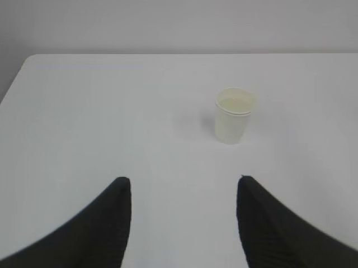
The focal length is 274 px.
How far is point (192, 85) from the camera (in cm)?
63.0
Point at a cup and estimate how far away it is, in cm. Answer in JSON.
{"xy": [233, 116], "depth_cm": 45.0}
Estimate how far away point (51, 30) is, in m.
0.68
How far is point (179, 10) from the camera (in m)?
0.66
